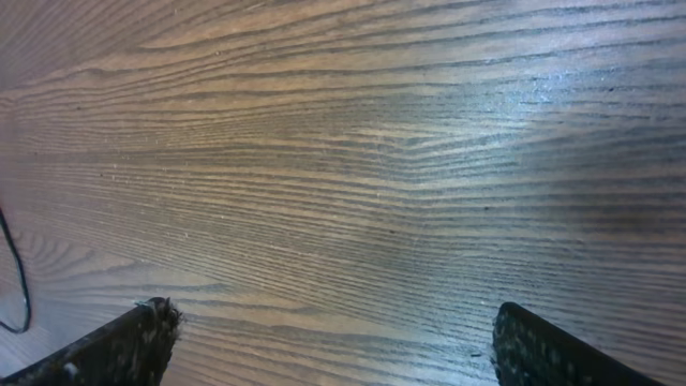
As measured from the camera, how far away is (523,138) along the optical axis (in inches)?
5.07

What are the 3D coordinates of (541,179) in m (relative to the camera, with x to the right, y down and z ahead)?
(0.075, -0.004, 0.128)

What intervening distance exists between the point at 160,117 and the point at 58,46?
15.7cm

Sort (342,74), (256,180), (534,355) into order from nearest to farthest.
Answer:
(534,355)
(342,74)
(256,180)

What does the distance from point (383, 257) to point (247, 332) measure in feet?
0.388

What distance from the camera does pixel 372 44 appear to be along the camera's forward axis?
0.154 meters

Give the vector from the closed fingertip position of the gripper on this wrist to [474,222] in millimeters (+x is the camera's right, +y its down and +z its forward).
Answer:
(55, -22, 48)

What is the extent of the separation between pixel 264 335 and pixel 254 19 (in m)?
0.186

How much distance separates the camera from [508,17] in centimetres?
12.6

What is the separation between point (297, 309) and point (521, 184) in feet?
0.447

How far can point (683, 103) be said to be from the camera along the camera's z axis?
0.345 feet

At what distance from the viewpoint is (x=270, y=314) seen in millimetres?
213

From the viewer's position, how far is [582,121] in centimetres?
11.9

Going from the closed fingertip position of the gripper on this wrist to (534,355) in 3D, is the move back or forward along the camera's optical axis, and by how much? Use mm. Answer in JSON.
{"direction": "back", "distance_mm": 18}

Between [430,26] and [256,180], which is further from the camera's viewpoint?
[256,180]

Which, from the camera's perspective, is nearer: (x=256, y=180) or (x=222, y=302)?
(x=256, y=180)

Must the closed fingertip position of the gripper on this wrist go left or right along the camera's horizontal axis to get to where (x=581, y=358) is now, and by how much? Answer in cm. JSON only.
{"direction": "right", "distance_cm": 4.5}

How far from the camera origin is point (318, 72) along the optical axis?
0.170 m

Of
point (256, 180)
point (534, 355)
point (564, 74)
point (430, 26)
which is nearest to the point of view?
point (534, 355)

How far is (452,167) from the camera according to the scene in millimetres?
144

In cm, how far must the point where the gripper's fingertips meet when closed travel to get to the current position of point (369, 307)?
8.5

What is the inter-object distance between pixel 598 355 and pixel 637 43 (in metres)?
0.100

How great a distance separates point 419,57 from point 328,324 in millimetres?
142

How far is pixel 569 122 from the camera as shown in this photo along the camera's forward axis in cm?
12.1

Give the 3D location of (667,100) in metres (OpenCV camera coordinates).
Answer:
(0.102, -0.028, 0.107)

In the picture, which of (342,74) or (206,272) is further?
(206,272)

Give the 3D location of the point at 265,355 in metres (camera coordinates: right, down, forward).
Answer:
(-0.048, 0.105, 0.221)
